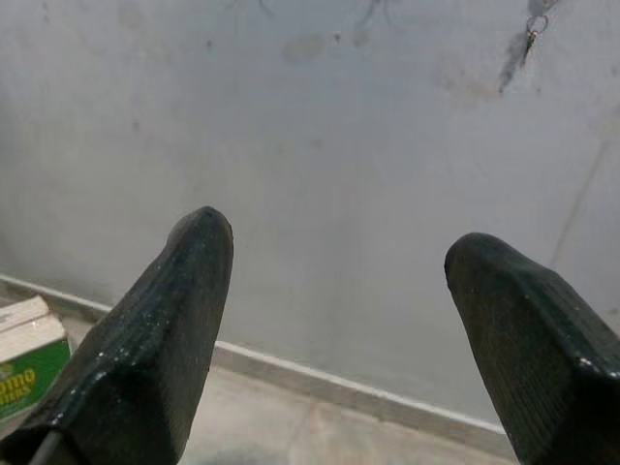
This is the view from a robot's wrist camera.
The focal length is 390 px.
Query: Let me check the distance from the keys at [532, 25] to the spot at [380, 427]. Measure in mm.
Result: 917 millimetres.
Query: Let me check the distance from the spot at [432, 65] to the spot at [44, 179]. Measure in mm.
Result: 961 millimetres.
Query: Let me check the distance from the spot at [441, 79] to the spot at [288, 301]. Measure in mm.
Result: 580 millimetres.
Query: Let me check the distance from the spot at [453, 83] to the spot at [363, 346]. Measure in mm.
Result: 606 millimetres.
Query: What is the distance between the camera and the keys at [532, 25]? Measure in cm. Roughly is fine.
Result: 60 centimetres.
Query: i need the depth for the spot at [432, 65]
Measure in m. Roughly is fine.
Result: 0.65 metres.
